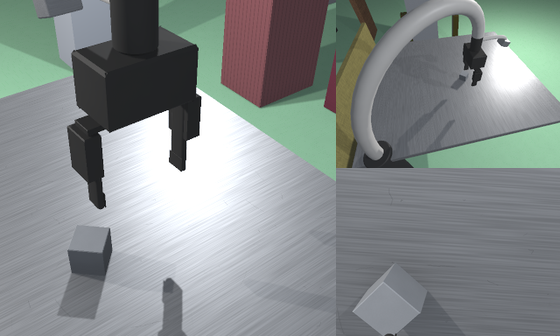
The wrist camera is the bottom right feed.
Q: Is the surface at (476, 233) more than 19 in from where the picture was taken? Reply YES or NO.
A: NO
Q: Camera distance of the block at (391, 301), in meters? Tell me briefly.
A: The z-distance from the camera to the block at (391, 301) is 0.214 m.
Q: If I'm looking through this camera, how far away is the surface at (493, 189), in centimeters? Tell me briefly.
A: The camera is separated from the surface at (493, 189) by 21.5 cm.
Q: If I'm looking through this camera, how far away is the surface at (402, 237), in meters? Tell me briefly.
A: The surface at (402, 237) has a depth from the camera of 0.235 m.
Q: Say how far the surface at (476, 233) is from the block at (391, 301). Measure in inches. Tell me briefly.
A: Measured point to point, the surface at (476, 233) and the block at (391, 301) are 3.3 in apart.
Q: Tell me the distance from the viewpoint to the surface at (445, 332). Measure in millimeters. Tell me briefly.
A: The surface at (445, 332) is at a depth of 264 mm.
